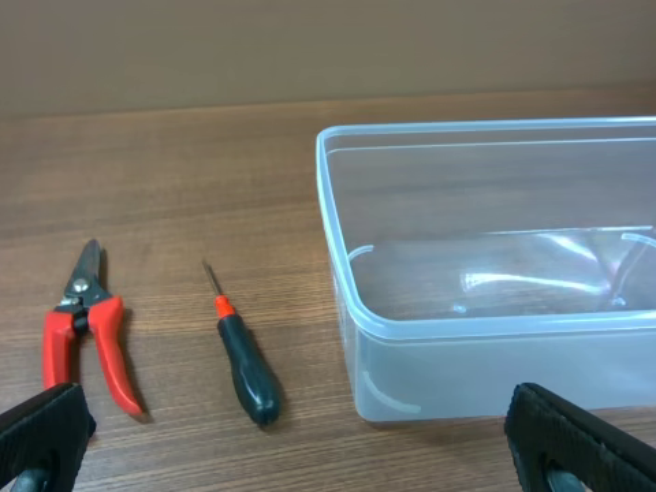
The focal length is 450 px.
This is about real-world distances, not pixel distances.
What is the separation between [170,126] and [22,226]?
0.704ft

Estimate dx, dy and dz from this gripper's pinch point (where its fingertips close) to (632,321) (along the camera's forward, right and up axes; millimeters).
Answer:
(95, 132, 3)

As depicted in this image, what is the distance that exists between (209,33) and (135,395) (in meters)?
0.44

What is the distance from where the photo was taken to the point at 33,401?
0.08 metres

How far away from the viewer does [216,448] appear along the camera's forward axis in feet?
0.77

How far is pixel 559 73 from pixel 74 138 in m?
0.65

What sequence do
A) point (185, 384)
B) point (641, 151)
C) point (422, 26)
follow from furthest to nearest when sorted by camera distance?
point (422, 26) > point (641, 151) > point (185, 384)

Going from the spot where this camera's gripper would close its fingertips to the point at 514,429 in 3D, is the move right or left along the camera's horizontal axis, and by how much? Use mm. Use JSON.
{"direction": "right", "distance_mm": 46}

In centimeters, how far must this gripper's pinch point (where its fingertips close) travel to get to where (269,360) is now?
19.2

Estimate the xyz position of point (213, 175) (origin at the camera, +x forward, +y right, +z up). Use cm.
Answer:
(44.7, -11.7, 7.2)

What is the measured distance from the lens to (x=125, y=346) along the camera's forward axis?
0.28m

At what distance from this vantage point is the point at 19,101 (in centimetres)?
53.0

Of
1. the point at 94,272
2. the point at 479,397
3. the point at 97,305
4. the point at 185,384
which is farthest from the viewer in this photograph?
the point at 94,272

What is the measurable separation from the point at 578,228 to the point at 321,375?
0.877 ft

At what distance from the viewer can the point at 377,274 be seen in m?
0.34

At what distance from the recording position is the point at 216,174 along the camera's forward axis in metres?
0.45

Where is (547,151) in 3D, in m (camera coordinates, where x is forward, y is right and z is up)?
(0.336, 0.161, 0.070)

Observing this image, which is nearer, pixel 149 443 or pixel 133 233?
pixel 149 443

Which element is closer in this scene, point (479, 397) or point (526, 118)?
point (479, 397)

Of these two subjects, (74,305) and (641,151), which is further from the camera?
(641,151)

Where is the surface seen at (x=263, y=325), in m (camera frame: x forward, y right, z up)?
(0.301, -0.045, -0.055)

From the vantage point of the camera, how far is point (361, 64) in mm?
582

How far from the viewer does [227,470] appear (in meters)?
0.23

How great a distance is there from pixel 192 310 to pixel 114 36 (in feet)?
1.26

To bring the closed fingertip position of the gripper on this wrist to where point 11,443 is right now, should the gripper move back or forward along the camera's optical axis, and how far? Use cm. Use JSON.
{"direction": "back", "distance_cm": 2.7}

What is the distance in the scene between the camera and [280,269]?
0.34m

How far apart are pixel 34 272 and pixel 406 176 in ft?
0.97
